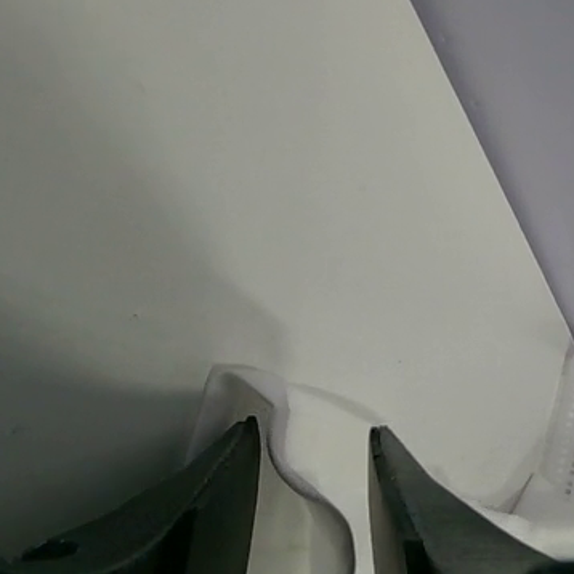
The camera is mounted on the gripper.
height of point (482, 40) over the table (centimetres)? 2cm
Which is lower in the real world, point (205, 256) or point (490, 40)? point (205, 256)
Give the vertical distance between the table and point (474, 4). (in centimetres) 2cm
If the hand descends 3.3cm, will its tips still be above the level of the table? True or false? false
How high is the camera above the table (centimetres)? 9cm
